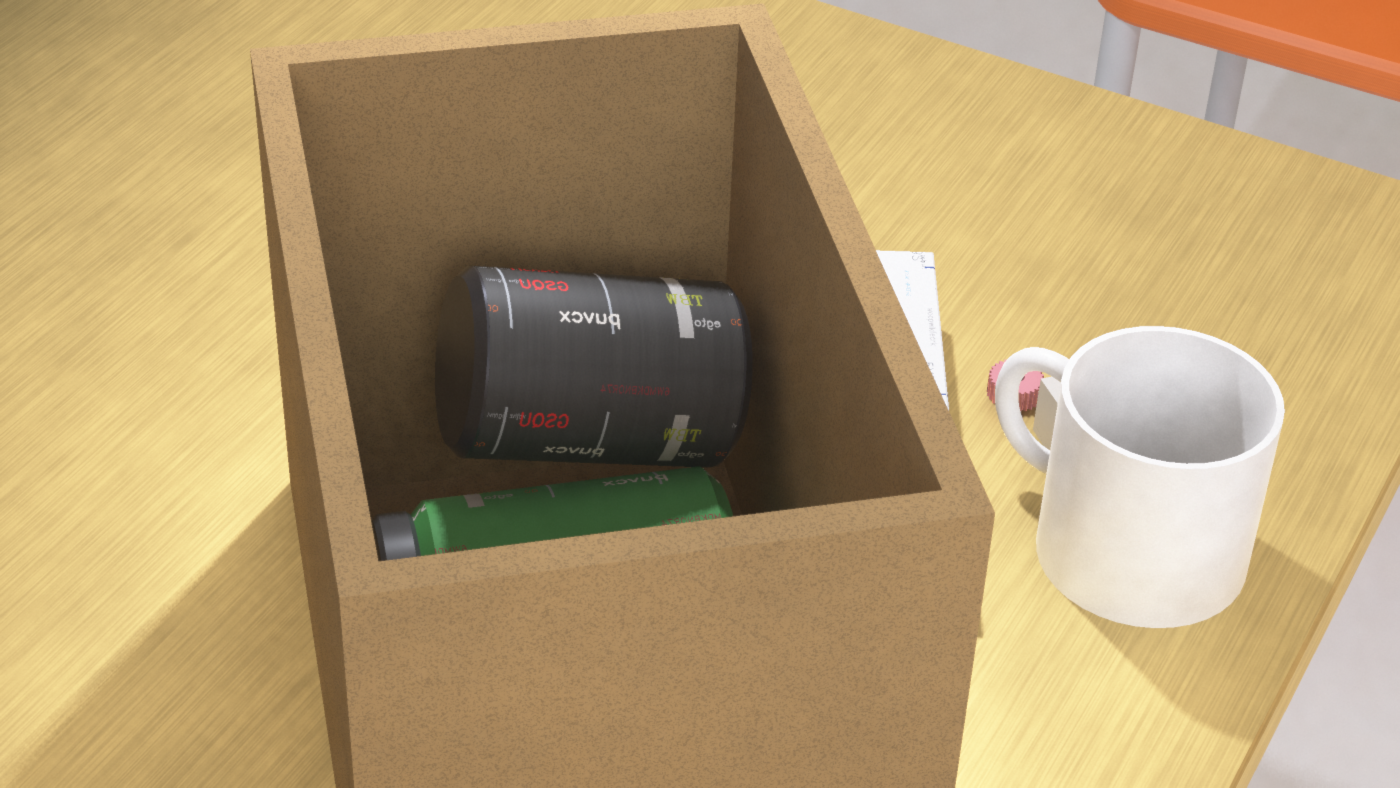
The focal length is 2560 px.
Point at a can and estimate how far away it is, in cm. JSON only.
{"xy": [591, 368], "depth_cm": 96.4}
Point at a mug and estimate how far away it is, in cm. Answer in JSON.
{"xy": [1137, 507], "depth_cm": 102.0}
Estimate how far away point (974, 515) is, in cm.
78.2
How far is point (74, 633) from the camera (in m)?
1.036
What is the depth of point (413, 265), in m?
1.034
